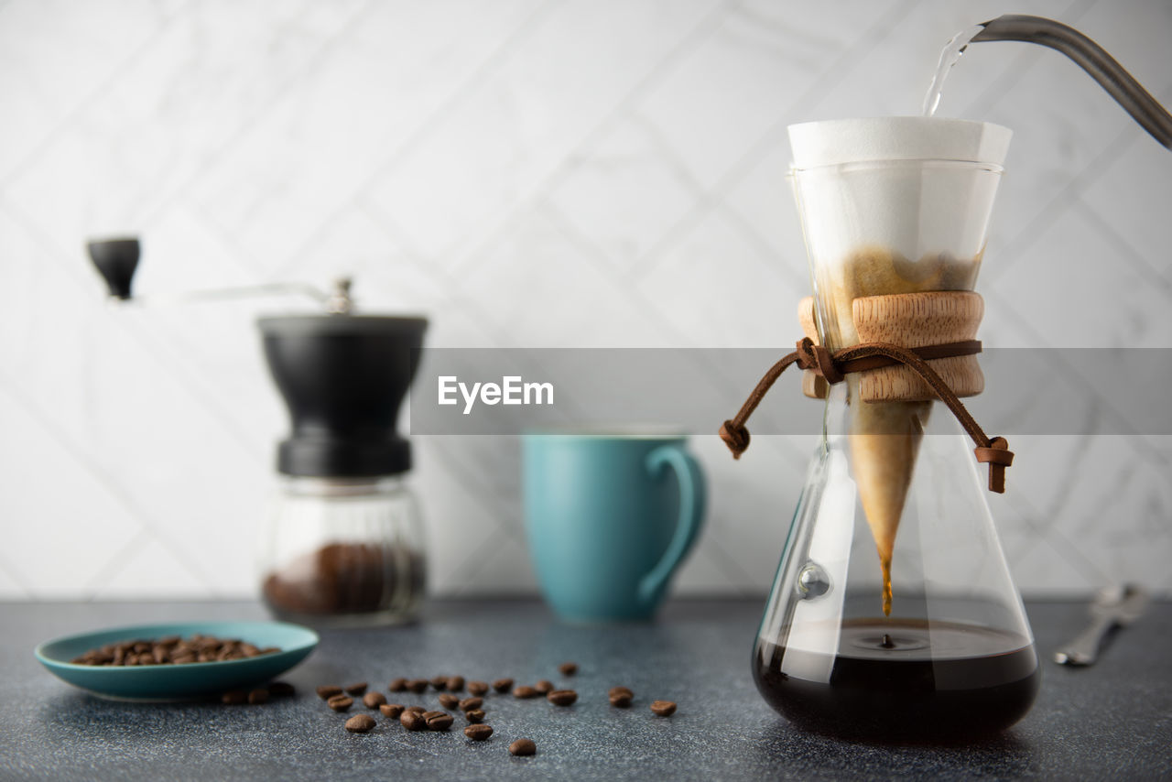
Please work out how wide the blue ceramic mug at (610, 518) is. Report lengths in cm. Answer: About 11.0 cm, judging by the image.
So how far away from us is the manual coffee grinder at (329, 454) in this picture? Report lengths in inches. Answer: That's 34.9 in.
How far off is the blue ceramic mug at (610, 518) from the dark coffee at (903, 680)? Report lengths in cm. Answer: Around 31.0 cm, point to point.
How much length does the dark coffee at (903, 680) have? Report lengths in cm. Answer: About 11.3 cm.
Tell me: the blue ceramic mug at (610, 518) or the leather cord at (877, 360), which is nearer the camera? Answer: Pretty sure it's the leather cord.
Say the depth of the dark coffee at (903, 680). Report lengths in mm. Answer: The camera is 598 mm from the dark coffee at (903, 680).
